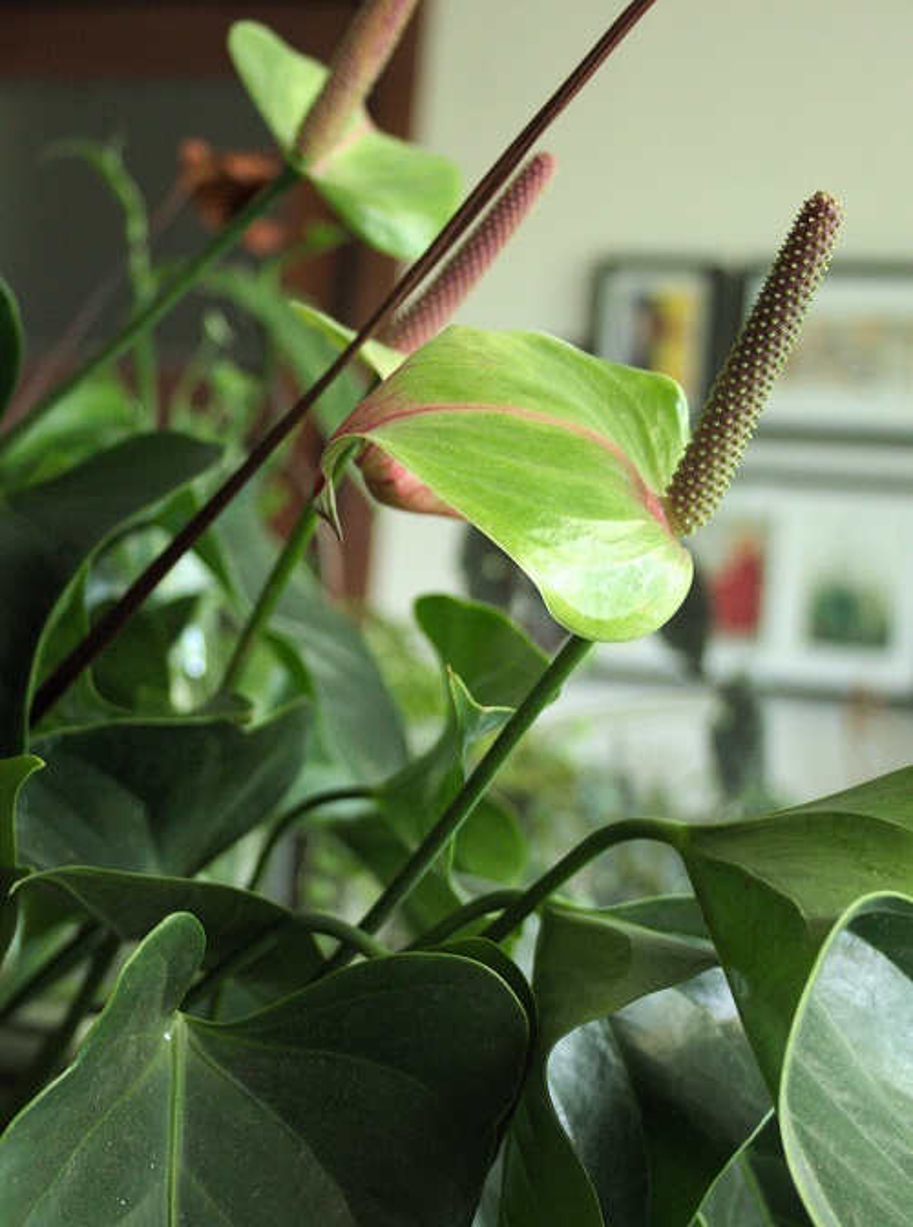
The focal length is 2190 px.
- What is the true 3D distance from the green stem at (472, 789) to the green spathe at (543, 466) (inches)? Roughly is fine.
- Roughly 4 inches in a straight line.
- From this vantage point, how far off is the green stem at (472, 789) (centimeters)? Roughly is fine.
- 56 centimeters or so.
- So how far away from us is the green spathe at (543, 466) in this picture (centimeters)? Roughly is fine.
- Roughly 52 centimeters.
